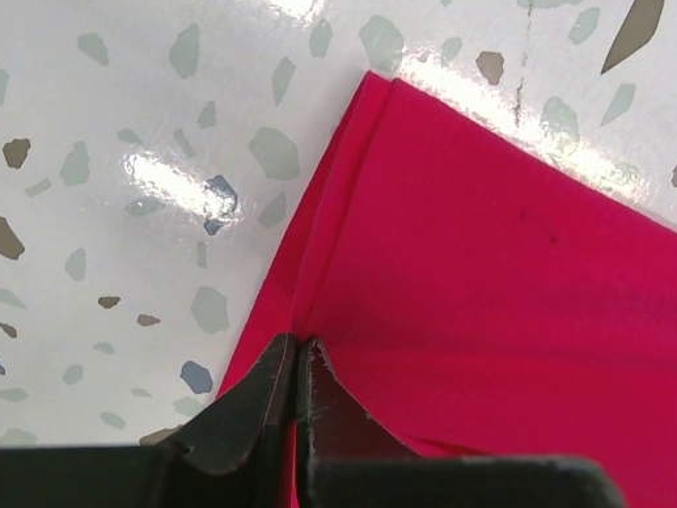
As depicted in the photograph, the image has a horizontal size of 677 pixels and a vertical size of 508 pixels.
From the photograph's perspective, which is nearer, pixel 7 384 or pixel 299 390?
pixel 299 390

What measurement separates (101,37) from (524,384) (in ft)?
0.633

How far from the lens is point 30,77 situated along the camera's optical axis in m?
0.170

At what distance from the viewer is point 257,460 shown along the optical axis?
0.067m

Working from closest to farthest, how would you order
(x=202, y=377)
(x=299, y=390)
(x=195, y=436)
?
(x=195, y=436) < (x=299, y=390) < (x=202, y=377)

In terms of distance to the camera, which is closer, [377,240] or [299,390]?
[299,390]

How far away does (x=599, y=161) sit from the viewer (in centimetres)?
17.7

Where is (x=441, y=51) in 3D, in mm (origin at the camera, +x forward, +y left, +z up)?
(167, -33, 66)

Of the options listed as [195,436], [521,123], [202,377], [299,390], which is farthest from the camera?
[202,377]

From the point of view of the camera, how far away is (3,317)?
19.9 cm

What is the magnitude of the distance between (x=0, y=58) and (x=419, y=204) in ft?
0.492

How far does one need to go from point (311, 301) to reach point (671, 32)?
147mm

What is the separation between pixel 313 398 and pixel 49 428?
6.98 inches

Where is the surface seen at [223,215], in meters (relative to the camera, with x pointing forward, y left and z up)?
(0.185, 0.042, 0.014)

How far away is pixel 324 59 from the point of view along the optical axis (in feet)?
0.551

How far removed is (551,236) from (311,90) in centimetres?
9.7

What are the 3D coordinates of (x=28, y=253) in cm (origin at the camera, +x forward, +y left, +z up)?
(19.0, 11.8, 0.0)

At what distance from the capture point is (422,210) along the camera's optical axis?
0.177m

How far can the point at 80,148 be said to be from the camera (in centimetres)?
17.7

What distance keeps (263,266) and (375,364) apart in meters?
0.055

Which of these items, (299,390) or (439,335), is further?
(439,335)

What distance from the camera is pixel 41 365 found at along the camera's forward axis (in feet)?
0.674

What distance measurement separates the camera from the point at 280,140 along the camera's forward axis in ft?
0.578
